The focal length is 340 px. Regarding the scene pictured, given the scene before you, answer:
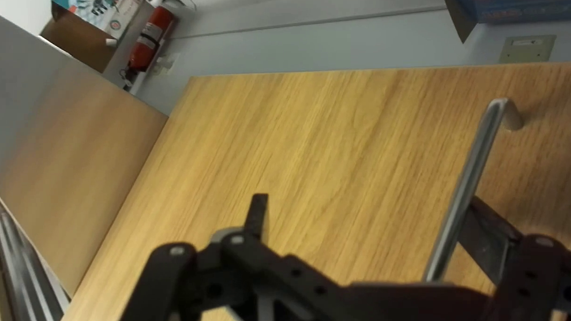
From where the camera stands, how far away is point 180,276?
98 mm

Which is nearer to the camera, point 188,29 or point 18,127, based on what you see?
point 18,127

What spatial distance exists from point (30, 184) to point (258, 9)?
3.377ft

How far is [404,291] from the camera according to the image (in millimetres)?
92

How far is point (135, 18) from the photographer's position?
4.784 feet

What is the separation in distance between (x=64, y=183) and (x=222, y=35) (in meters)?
1.061

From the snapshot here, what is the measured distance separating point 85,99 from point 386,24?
663 millimetres

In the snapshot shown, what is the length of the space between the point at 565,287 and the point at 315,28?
960 millimetres

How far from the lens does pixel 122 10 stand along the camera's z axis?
1403mm

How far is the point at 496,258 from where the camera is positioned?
0.411 feet

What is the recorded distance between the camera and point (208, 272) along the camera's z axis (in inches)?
4.40

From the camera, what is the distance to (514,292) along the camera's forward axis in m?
0.083

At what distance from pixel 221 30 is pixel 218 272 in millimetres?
1373

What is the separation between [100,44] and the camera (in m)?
1.381

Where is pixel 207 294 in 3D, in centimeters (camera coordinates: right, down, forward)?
(-2.6, 4.5, 11.5)

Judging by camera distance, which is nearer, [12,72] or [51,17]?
[12,72]

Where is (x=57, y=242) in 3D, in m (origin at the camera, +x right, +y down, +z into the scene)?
(-0.269, 0.098, 0.411)

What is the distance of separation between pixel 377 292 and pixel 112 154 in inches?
16.92

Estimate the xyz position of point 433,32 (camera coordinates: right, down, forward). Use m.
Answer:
(0.307, -0.267, 0.710)

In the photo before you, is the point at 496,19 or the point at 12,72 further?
the point at 496,19

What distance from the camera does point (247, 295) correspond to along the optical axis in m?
0.116

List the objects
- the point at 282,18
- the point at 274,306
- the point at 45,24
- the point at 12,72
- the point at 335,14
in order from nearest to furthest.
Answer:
the point at 274,306
the point at 12,72
the point at 335,14
the point at 282,18
the point at 45,24

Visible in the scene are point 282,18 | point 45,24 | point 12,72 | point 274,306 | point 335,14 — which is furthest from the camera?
point 45,24
